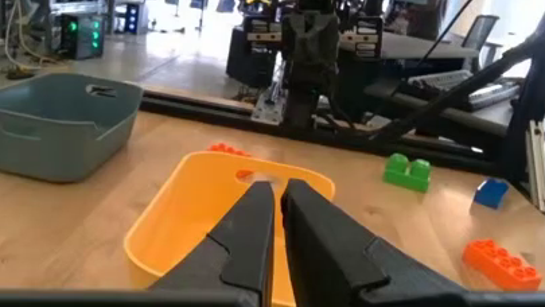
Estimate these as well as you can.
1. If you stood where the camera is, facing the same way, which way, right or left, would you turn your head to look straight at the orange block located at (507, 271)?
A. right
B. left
A
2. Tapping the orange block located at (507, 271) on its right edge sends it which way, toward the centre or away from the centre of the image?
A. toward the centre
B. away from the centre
A
